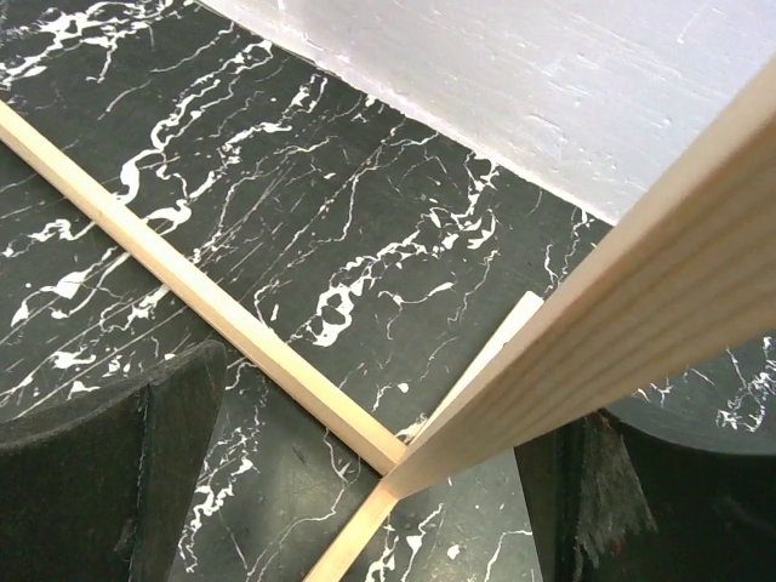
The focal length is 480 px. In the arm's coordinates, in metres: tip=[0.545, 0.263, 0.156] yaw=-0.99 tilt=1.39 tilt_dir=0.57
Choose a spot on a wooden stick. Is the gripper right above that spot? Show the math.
Wooden stick: at (308, 387)
Where the gripper would land: (348, 429)
Offset right in the picture ≈ -0.022 m
Offset up in the picture ≈ 0.020 m
Picture right, in the arm's axes = (cos(yaw), sin(yaw)) = (cos(-0.99), sin(-0.99)) = (0.549, -0.836)
Picture up, in the arm's axes = (-sin(yaw), cos(yaw)) = (0.836, 0.549)
Move = offset right · picture right + offset up · picture up = -0.022 · (0.549, -0.836) + 0.020 · (0.836, 0.549) = (0.005, 0.029) m
Goal = tip + move = (0.545, 0.263) + (0.005, 0.029) = (0.550, 0.292) m
Distance to move = √(0.005² + 0.029²) = 0.029 m
Lined up (within 0.02 m)? 0.029 ≥ 0.02, so no
